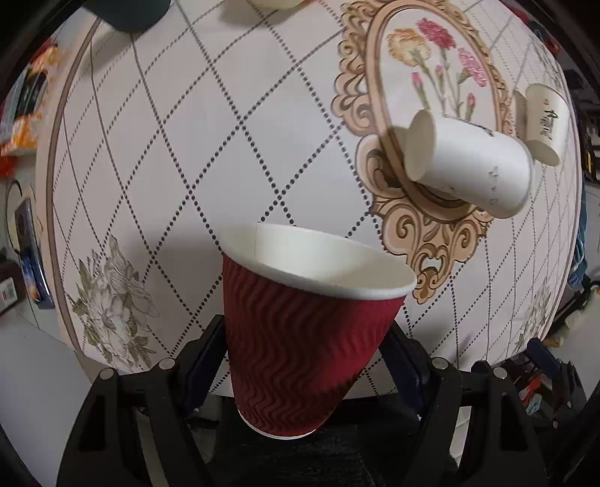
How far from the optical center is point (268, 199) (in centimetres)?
16.4

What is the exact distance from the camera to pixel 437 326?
21.0 cm

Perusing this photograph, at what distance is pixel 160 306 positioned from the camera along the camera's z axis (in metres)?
0.182

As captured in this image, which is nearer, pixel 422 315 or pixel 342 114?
pixel 342 114

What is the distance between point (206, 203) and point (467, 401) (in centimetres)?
19.4

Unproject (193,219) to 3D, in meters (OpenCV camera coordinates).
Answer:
(-0.084, -0.027, 0.163)

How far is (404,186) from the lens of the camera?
16.7 cm

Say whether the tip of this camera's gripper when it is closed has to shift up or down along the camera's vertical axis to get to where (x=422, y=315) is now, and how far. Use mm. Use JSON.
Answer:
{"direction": "down", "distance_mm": 27}

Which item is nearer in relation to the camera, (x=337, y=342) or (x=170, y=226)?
(x=337, y=342)

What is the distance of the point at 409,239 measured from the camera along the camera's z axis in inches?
7.10

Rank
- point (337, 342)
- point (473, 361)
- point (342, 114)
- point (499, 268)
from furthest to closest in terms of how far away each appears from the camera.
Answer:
1. point (473, 361)
2. point (499, 268)
3. point (342, 114)
4. point (337, 342)

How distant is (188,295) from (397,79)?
259mm

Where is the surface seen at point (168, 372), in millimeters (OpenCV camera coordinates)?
(-47, 42, 65)

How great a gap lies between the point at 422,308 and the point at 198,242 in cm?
21.1

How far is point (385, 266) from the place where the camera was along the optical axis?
0.136 metres

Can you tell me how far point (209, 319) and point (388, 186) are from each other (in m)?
0.188

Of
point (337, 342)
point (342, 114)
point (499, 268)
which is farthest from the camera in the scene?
point (499, 268)

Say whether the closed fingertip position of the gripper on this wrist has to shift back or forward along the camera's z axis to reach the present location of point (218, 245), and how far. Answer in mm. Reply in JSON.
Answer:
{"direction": "forward", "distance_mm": 40}

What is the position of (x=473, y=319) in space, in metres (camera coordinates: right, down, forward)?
(0.208, 0.079, 0.215)

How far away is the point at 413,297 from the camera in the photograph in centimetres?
19.6

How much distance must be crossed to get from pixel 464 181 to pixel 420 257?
8.5 centimetres

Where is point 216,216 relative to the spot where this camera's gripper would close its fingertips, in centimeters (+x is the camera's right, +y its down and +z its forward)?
(-6.4, -6.4, 3.4)

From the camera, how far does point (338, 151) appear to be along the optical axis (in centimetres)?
15.7

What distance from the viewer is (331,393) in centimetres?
8.8

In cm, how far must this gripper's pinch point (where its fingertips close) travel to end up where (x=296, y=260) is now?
3.5

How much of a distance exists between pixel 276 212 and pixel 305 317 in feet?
0.372

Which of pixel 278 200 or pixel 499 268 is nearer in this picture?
pixel 278 200
